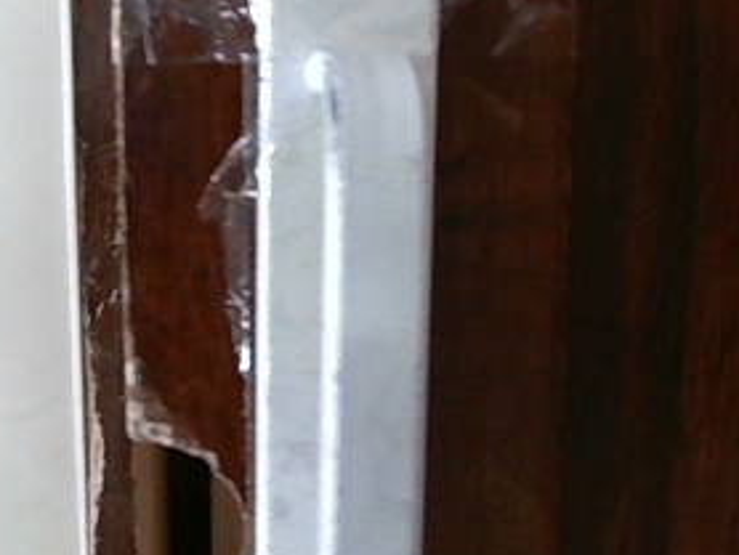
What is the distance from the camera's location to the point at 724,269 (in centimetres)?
28.2

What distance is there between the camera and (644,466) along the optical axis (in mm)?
289

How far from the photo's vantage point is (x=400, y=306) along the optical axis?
14.4cm

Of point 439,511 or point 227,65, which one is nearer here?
point 227,65

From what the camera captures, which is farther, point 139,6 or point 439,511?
point 439,511

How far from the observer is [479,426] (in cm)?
18.9

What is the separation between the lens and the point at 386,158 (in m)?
0.141

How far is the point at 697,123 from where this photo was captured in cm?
27.2

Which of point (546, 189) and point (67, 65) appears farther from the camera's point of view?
point (67, 65)

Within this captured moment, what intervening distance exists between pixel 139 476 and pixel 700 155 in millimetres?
170

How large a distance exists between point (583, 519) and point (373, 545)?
0.511 feet

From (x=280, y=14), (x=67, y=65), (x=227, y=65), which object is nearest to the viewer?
(x=280, y=14)

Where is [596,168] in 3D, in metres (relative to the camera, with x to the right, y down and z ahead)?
(0.060, -0.029, 0.270)

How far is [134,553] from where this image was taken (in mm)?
272

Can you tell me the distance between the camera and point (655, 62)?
26.7cm

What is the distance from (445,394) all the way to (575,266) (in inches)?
3.89

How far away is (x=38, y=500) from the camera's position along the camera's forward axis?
26.6 cm

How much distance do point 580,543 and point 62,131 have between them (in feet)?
0.580

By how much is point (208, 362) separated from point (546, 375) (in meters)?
0.061

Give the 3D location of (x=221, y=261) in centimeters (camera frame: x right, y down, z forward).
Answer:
(-2.5, -0.3, 17.6)

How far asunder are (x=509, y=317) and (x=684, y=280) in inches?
4.45

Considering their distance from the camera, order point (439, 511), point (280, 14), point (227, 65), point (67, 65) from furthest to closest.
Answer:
1. point (67, 65)
2. point (439, 511)
3. point (227, 65)
4. point (280, 14)

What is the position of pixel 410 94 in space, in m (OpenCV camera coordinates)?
(0.006, -0.025, 0.140)
